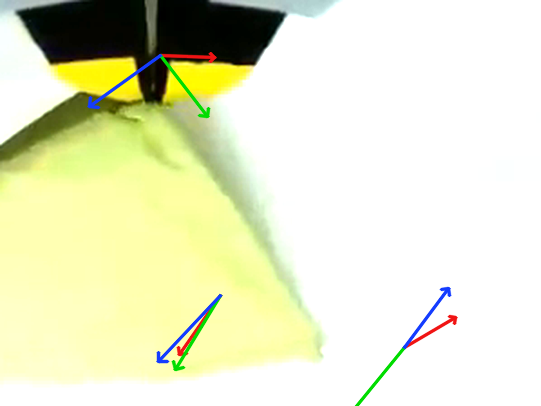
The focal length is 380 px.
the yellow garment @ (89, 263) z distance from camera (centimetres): 17.5
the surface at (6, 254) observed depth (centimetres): 16.9
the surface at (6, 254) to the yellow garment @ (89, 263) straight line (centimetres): 5.1
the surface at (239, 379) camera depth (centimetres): 28.1
